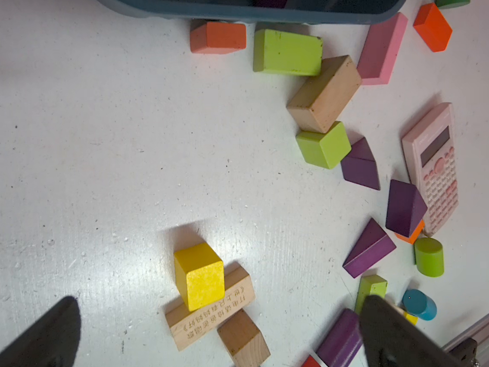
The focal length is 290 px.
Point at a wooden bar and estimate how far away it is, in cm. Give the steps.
Location: (212, 316)
Endpoints: (172, 333), (250, 281)
Size in pixels = sqrt((250 - 172)**2 + (333 - 281)**2) = 94 px
Actual size ~ 7.3 cm
Distance = focal length * actual size / size in pixels = 290 * 7.3 / 94 = 22.5 cm
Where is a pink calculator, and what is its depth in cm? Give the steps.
Location: (434, 164)
Endpoints: (427, 112), (433, 233)
Size in pixels = sqrt((433 - 427)**2 + (233 - 112)**2) = 121 px
Actual size ~ 15.4 cm
Distance = focal length * actual size / size in pixels = 290 * 15.4 / 121 = 36.9 cm
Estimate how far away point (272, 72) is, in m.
0.227
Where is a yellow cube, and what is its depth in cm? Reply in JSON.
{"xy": [197, 276], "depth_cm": 20.4}
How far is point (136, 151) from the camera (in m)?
0.200
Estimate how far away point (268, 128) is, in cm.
24.8
